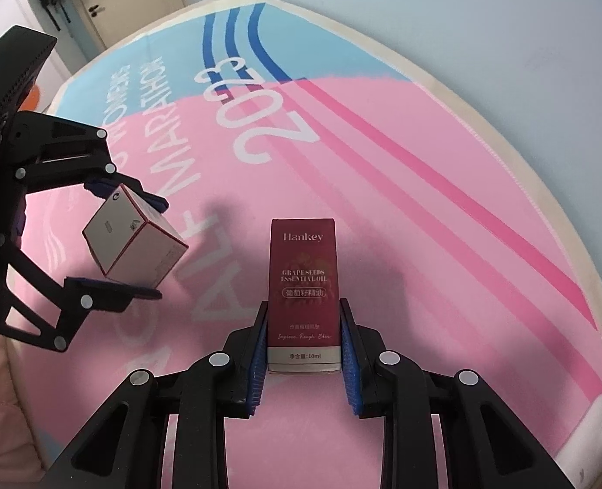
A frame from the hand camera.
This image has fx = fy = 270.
The camera depth at the surface at (x=453, y=254) is 166 millimetres.
The distance between the lens and the surface at (x=512, y=251) is 160 millimetres.
Relative to the camera, the surface at (x=374, y=445) sits at a depth of 125 millimetres.
The surface at (x=184, y=182) is at a depth of 214 millimetres.
The camera sees the surface at (x=450, y=337) at a depth of 145 millimetres.
Measured from the camera, the closer of the surface at (x=264, y=45) and the surface at (x=195, y=327) is the surface at (x=195, y=327).
